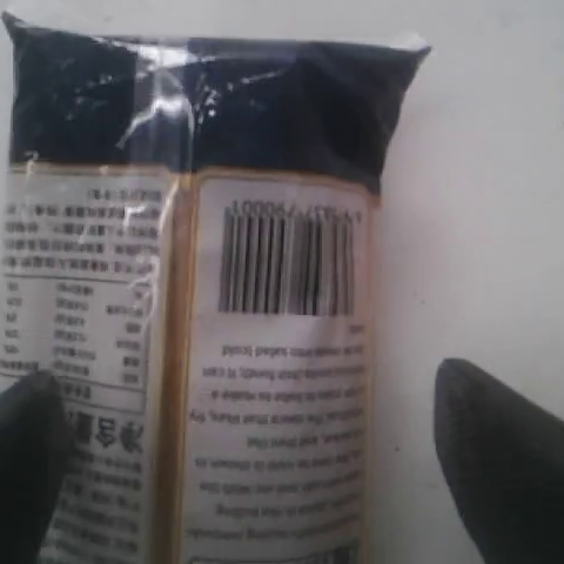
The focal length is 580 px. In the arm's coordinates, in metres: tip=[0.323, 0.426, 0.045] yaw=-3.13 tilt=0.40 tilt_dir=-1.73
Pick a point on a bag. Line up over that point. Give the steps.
Bag: at (194, 181)
Where the gripper would land: (253, 437)
Error right in the picture: about -0.013 m
Error up in the picture: about 0.051 m
Picture right, in the arm's axes = (cos(yaw), sin(yaw)) = (cos(-3.13), sin(-3.13)) = (-1.000, -0.012)
Picture up, in the arm's axes = (-sin(yaw), cos(yaw)) = (0.012, -1.000)
Move = error right * picture right + error up * picture up = -0.013 * (-1.000, -0.012) + 0.051 * (0.012, -1.000) = (0.014, -0.051) m
New position = tip + move = (0.323, 0.426) + (0.014, -0.051) = (0.337, 0.375) m
Length of the move = sqrt(0.014^2 + (-0.051)^2) = 0.053 m
Lined up to begin with (within 0.02 m)? 0.053 >= 0.02, so no
